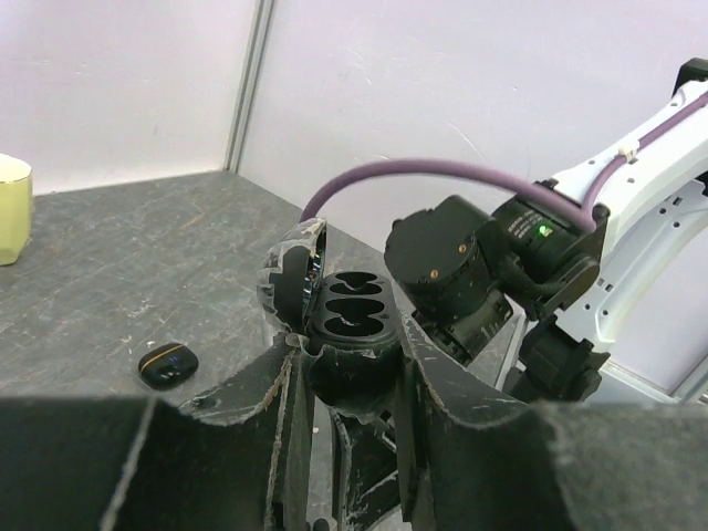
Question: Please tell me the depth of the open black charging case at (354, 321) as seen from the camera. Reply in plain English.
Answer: From the viewpoint of this photo, the open black charging case at (354, 321) is 13.5cm away.

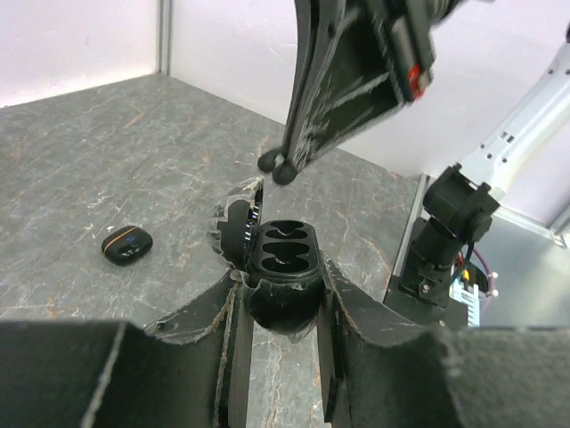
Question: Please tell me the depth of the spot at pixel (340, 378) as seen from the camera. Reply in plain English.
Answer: From the viewpoint of this photo, the spot at pixel (340, 378) is 7.6cm away.

